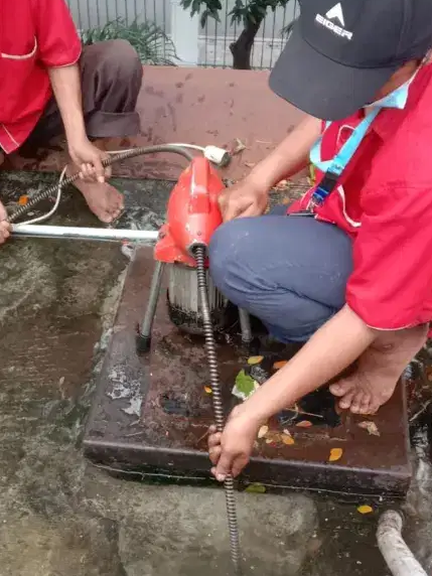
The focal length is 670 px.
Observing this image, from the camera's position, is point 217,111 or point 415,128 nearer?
point 415,128

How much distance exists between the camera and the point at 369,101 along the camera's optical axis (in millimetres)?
1446

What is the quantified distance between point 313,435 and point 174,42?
788 cm

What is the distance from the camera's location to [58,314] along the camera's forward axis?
269 cm

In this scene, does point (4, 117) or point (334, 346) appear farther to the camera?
point (4, 117)

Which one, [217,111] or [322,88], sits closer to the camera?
[322,88]

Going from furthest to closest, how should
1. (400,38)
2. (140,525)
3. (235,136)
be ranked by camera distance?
(235,136) > (140,525) > (400,38)

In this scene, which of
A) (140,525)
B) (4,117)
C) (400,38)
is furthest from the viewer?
(4,117)

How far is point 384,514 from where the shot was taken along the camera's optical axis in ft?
6.56

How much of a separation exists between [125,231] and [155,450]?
3.31 ft

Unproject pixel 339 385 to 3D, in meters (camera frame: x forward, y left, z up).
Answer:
(2.16, -0.40, -0.31)

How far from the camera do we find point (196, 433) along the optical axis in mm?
2098

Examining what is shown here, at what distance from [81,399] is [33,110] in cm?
132

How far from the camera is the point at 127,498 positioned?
207 centimetres

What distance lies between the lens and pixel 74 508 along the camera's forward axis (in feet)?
6.67

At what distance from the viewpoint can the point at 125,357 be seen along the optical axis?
2.32m

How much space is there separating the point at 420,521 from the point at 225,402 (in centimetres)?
70

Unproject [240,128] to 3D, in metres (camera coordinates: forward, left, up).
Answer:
(3.37, -0.11, 0.76)

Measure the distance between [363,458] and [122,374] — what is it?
2.74 ft

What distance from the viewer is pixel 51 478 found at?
2.11 m

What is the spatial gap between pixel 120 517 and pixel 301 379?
818 millimetres

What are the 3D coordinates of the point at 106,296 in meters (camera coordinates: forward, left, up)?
(2.79, 0.46, -0.04)

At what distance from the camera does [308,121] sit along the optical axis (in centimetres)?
221
